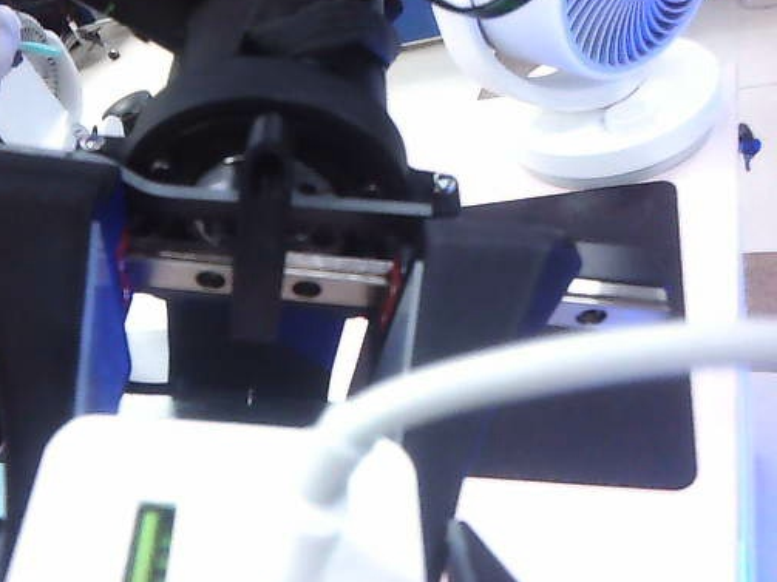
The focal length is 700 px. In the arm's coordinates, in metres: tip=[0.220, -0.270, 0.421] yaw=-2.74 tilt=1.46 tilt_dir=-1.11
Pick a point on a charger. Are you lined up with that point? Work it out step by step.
Charger: pixel (207, 528)
Spot straight below the gripper: (227, 531)
Offset right in the image ≈ 0.009 m (as if seen from straight overhead; perspective puts the point's pixel left of the landing spot)
Offset up in the image ≈ -0.010 m
Image right, in the arm's axes = (cos(yaw), sin(yaw)) = (cos(-2.74), sin(-2.74)) = (-0.920, -0.391)
Image up, in the arm's axes = (-sin(yaw), cos(yaw)) = (0.391, -0.920)
Move = offset right × image right + offset up × image up = 0.009 × (-0.920, -0.391) + (-0.010) × (0.391, -0.920) = (-0.012, 0.006) m
Goal = tip + move = (0.220, -0.270) + (-0.012, 0.006) = (0.208, -0.264) m
Distance to move = √((-0.012)² + 0.006²) = 0.013 m
Lined up (within 0.02 m)? 0.013 < 0.02, so yes
